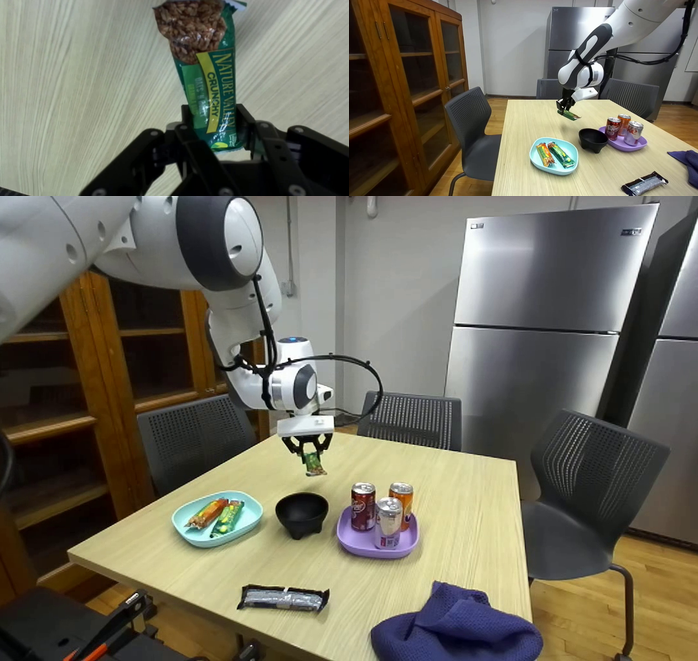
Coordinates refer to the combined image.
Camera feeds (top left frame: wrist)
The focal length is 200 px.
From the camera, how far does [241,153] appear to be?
309mm

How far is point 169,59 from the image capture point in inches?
9.26

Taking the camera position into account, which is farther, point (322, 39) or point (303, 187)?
point (322, 39)

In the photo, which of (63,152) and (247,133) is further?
(63,152)

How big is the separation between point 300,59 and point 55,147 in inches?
15.50

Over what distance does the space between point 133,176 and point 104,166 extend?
0.310 metres

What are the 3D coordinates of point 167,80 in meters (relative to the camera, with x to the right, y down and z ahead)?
(-0.011, -0.022, 0.251)

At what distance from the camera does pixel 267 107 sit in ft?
0.846

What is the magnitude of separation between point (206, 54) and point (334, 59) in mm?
168

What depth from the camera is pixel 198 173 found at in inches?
3.26

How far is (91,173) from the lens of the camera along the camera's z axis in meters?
0.384

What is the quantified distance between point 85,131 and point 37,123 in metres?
0.080

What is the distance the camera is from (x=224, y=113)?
6.03 inches

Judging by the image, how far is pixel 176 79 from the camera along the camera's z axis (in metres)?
0.248

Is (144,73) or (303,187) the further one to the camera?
(144,73)

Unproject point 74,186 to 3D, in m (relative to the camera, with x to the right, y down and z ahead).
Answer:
(-0.210, 0.184, 0.416)

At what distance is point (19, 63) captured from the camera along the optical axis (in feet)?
0.855
